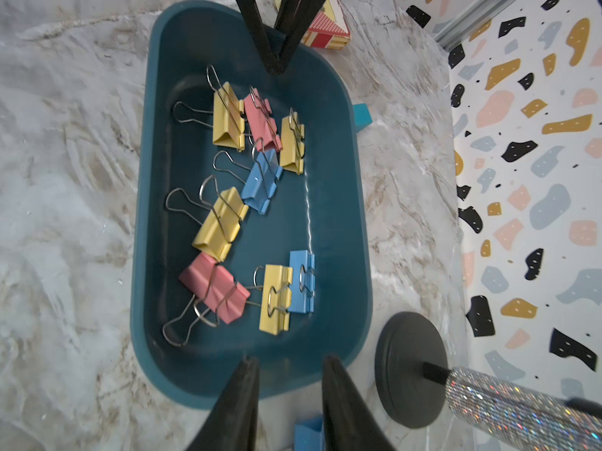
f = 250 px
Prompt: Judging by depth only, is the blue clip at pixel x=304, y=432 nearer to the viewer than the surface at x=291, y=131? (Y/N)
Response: Y

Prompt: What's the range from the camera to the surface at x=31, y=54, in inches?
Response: 6.6 in

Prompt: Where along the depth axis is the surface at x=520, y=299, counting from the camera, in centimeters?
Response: 37.3 cm

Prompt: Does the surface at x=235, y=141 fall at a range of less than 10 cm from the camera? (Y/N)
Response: N

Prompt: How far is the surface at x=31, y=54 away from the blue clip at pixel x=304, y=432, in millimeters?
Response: 333 mm

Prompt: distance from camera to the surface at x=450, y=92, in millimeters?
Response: 542 mm

